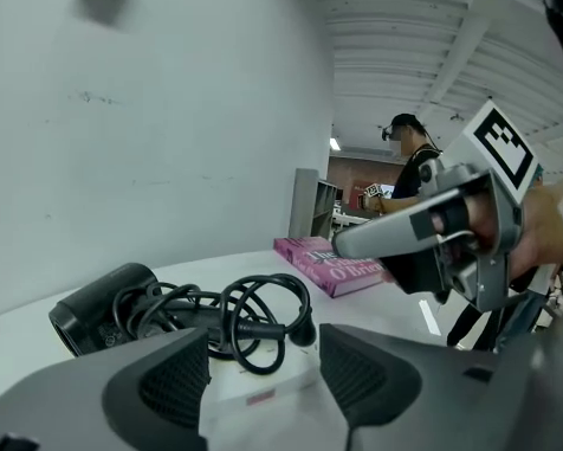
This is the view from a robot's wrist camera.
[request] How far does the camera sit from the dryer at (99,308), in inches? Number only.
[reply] 4
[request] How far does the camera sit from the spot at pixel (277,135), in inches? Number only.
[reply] 30
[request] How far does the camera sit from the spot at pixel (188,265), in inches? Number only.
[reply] 13
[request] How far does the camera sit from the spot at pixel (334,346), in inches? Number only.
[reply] 3
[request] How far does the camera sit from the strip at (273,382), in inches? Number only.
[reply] 4
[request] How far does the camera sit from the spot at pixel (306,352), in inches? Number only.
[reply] 6
